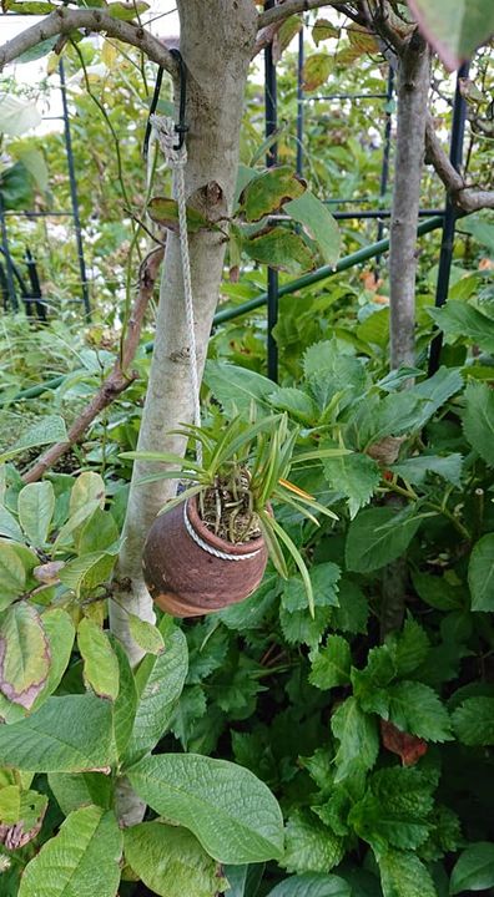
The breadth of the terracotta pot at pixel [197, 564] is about 10 centimeters.
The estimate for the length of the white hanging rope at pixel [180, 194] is 30 centimeters.
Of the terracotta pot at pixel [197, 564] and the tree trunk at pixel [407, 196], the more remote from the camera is the tree trunk.
